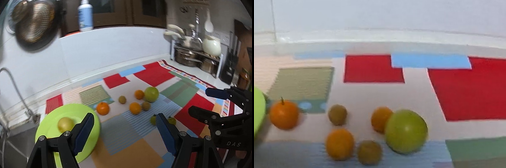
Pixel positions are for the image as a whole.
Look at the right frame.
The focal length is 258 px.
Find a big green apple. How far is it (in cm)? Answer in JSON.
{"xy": [406, 132], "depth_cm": 28.2}
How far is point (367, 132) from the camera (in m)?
0.332
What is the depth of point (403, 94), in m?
0.413
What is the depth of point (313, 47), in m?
0.483
